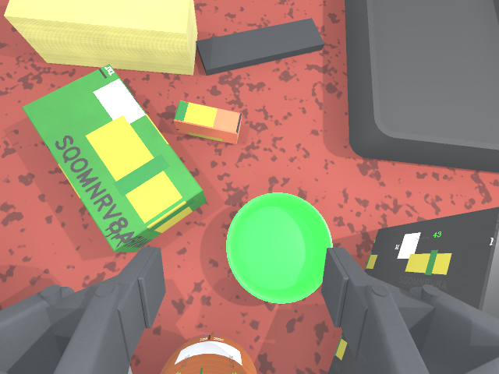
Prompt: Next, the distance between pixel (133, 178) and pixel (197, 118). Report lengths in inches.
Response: about 3 in

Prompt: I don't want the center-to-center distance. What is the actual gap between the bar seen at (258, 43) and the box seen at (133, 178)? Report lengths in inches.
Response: about 3 in

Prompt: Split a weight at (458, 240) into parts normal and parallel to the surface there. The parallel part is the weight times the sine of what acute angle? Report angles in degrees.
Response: about 90 deg

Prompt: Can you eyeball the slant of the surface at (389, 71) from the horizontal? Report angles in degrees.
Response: about 0 deg

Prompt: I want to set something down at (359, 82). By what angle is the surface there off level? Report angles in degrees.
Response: about 90 deg

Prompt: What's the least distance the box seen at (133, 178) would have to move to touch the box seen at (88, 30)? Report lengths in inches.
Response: about 1 in

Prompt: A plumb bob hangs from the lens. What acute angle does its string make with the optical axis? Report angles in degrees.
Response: about 16 deg

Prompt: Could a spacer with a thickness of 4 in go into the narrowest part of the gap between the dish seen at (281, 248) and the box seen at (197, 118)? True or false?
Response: false

